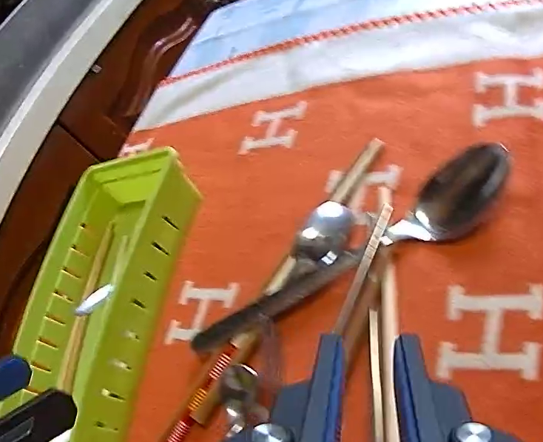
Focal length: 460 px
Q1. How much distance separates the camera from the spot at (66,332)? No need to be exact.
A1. roughly 34 centimeters

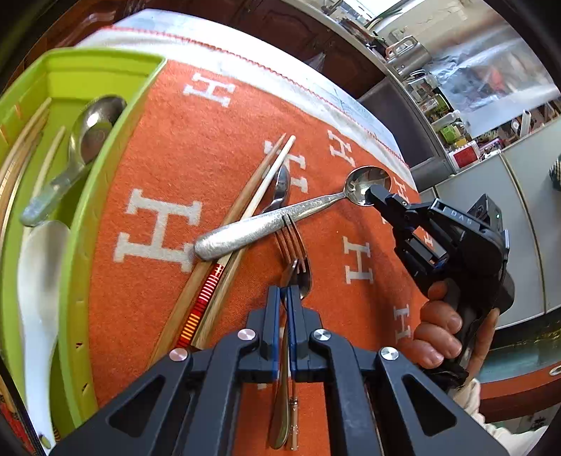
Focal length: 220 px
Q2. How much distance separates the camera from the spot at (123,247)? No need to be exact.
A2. roughly 9 centimeters

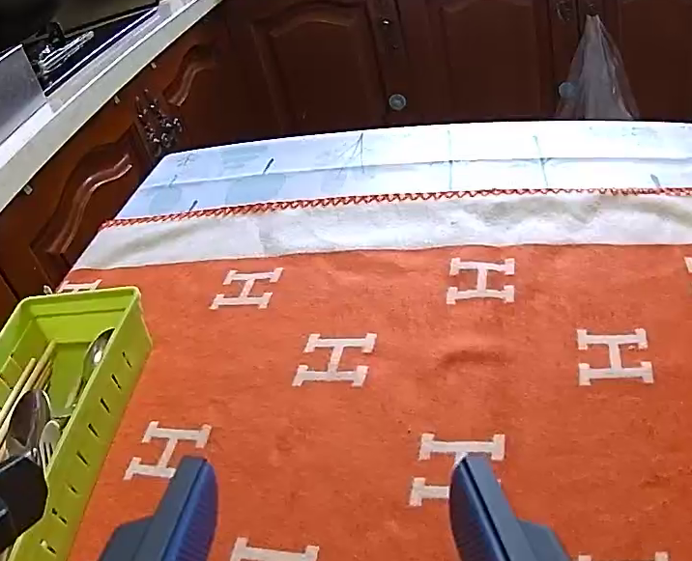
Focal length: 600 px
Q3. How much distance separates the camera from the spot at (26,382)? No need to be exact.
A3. roughly 40 centimeters

